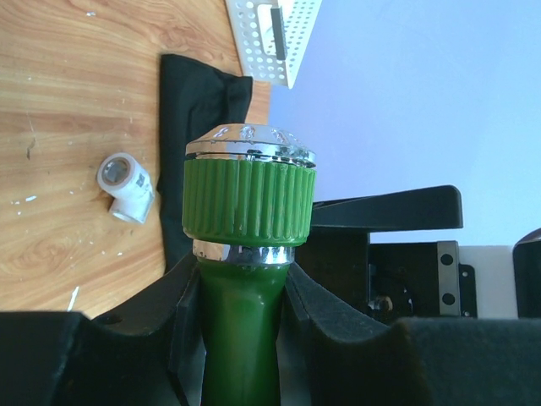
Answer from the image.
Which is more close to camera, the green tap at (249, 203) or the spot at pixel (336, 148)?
green tap at (249, 203)
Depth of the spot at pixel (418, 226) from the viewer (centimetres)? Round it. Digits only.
18
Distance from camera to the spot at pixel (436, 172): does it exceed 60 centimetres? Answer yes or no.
Yes
